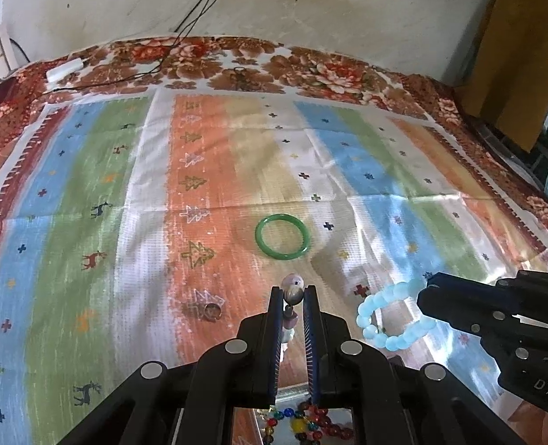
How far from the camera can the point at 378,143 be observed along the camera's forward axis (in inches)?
25.26

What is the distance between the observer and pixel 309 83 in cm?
82.0

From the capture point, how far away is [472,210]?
1.765ft

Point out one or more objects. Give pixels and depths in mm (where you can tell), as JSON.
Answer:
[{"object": "green bangle", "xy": [282, 235]}, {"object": "striped cloth", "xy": [111, 247], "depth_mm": 302}, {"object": "small ring", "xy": [213, 312]}, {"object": "light blue bead bracelet", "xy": [394, 314]}, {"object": "floral bedspread", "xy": [244, 62], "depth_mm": 805}]

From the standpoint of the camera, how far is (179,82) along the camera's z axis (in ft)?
2.195

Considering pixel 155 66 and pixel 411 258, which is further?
pixel 155 66

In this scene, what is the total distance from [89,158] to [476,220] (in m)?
0.829

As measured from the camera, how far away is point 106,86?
1.990 ft

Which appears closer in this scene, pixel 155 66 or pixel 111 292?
pixel 111 292

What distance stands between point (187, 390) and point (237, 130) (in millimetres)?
539

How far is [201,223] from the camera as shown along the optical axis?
364 mm

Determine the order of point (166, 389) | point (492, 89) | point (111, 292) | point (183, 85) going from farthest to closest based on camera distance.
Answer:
point (492, 89) > point (183, 85) > point (111, 292) > point (166, 389)

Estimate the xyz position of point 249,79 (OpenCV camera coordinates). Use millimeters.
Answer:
(-80, -435, 749)

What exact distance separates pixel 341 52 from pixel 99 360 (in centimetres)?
122.2

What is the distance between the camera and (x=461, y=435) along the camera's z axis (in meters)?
0.036

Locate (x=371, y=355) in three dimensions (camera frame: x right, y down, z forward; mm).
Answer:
(29, 40, 70)

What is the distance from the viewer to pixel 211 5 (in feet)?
2.375
